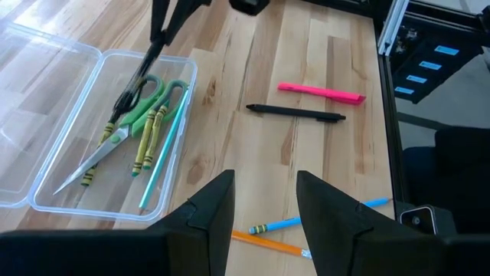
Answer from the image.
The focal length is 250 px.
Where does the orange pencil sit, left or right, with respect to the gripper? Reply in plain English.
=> Aligning the TCP with the orange pencil requires a shift to the right.
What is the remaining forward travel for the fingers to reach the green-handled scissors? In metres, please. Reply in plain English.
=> Measured along the approach axis, the fingertips are short of the green-handled scissors by 0.194 metres.
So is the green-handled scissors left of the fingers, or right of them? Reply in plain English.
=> For alignment with the green-handled scissors, the direction of travel is left.
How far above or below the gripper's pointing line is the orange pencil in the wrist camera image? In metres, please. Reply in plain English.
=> In the gripper frame, the vertical correction needed to align with the orange pencil is 0.141 metres down.
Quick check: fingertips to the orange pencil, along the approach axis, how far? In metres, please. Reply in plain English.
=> In the gripper's forward direction, the gap from the tips to the orange pencil measures 0.114 metres.
